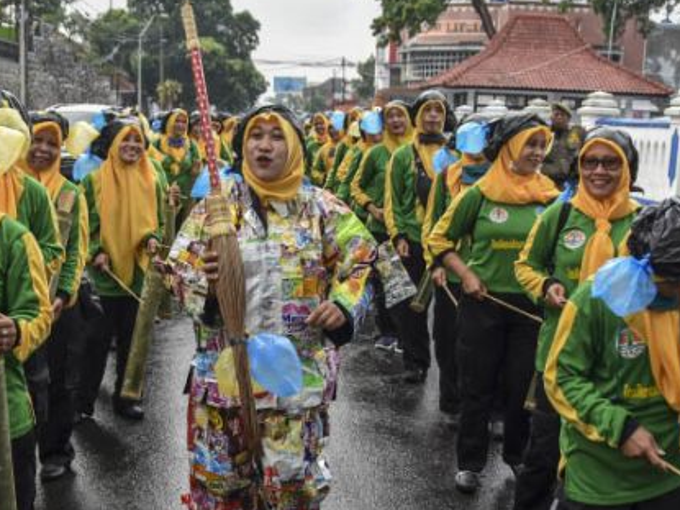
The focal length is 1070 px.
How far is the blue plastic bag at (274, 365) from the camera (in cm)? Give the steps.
Opposite edges: (275, 334), (275, 396)
Actual size: about 22.5 cm
Size in the image = 396 - 334 = 62 px
Distance = focal length * actual size / size in the image = 1070 * 22.5 / 62 = 388.3 cm
